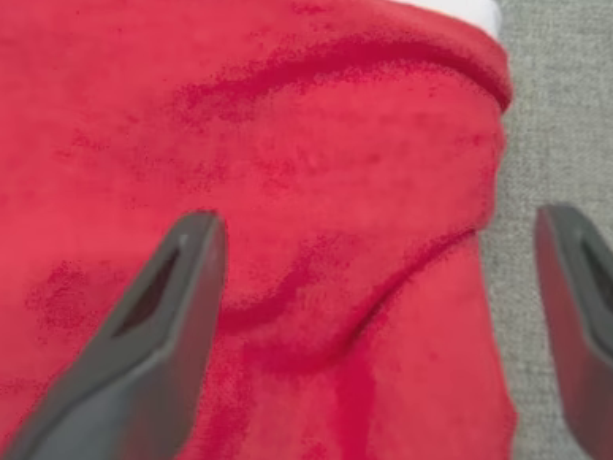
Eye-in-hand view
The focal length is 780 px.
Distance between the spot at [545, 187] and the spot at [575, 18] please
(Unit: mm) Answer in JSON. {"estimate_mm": 52}
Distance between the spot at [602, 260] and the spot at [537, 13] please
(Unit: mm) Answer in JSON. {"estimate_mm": 112}
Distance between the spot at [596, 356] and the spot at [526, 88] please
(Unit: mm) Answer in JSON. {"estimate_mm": 105}
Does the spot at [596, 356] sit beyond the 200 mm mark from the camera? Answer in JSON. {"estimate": false}
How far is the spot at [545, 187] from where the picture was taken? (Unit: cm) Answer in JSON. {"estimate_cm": 15.9}
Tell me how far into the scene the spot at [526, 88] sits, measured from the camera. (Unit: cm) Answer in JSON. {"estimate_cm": 17.4}
